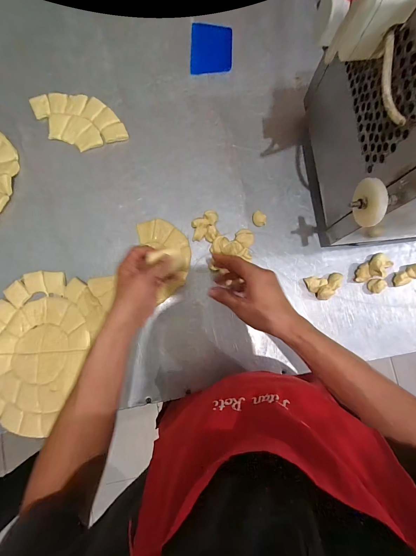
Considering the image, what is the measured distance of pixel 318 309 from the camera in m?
0.56

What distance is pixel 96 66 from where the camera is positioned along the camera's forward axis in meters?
0.65

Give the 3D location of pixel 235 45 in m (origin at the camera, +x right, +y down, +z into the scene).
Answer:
(0.068, -0.569, 0.663)

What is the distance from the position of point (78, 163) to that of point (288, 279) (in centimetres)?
53.4

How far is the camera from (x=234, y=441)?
0.27 metres

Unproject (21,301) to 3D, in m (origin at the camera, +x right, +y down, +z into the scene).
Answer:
(-0.393, 0.049, 0.569)

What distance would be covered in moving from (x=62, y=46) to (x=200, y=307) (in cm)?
71.6

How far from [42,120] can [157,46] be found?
32.6cm

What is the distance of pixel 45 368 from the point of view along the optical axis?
21.95 inches

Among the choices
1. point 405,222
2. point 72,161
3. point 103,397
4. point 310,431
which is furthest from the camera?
point 72,161

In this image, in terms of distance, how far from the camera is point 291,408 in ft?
1.02

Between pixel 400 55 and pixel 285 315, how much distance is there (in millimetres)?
338

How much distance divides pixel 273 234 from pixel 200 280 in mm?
190

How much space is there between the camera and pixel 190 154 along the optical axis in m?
0.61

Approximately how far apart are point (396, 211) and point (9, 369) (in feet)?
2.79

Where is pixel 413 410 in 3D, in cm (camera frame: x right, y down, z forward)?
(25.7, 16.6, 33.8)

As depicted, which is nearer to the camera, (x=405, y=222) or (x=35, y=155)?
(x=405, y=222)

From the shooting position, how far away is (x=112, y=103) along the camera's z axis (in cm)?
62.5

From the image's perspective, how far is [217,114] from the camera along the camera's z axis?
0.63 metres

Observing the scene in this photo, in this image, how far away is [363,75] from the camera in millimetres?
382

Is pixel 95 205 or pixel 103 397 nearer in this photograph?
pixel 103 397

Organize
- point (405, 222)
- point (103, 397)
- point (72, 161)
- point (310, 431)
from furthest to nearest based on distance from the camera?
point (72, 161)
point (405, 222)
point (103, 397)
point (310, 431)
